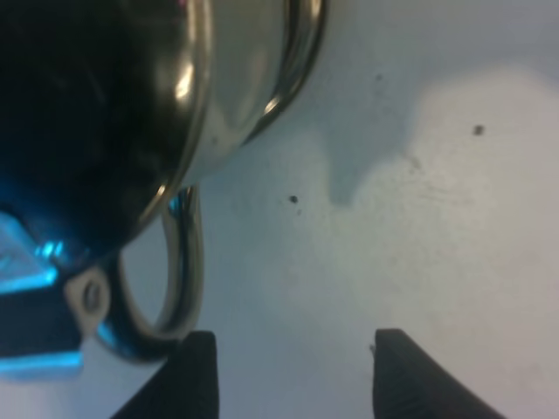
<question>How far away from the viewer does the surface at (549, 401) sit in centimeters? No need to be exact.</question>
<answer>19 cm.</answer>
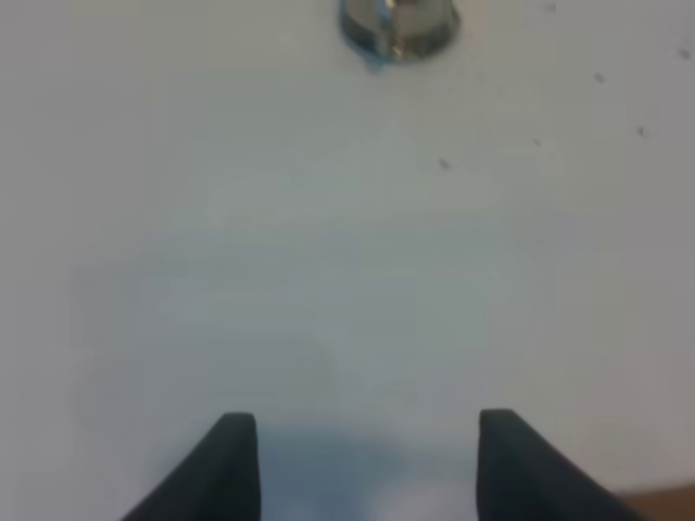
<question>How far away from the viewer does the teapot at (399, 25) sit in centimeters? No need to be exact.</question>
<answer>50 cm.</answer>
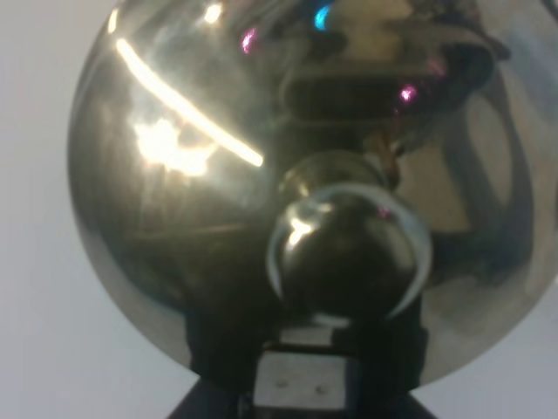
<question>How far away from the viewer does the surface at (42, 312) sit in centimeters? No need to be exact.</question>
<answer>30 cm.</answer>
